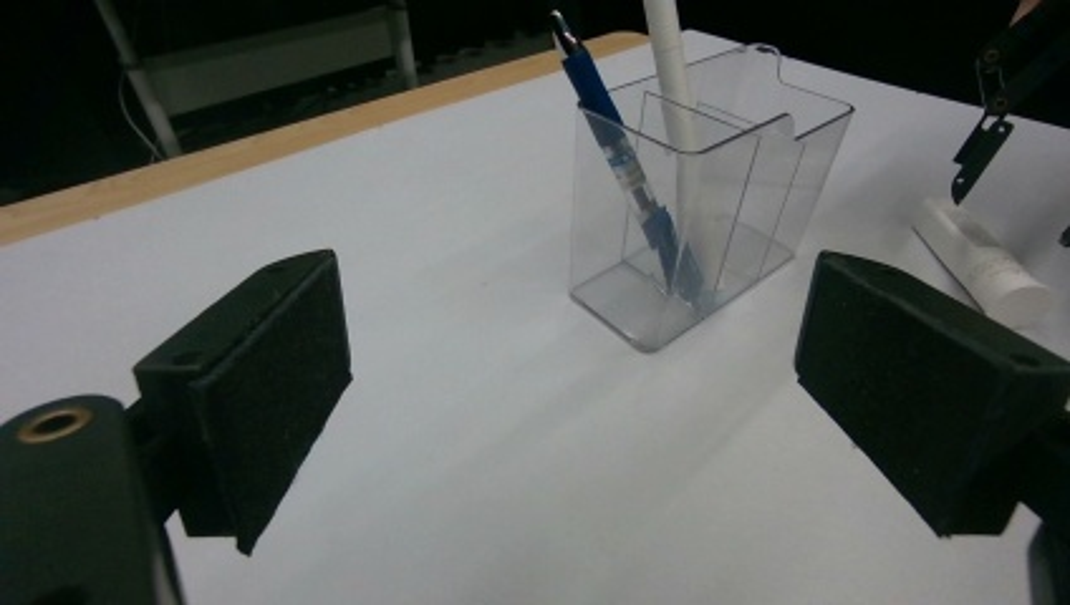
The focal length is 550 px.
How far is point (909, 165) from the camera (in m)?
0.392
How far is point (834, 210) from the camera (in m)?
0.350
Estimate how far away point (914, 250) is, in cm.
31.7
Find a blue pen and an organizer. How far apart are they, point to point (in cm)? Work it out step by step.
Blue pen: at (682, 273), depth ≈ 23.0 cm
Organizer: at (733, 175), depth ≈ 21.3 cm
Difference in the image plane ≈ 4.0 cm
Depth difference = 23.0 - 21.3 = 1.7 cm
Straight-line distance = √(difference in the image plane² + depth difference²) = √(4.0² + 1.7²) = 4.3 cm
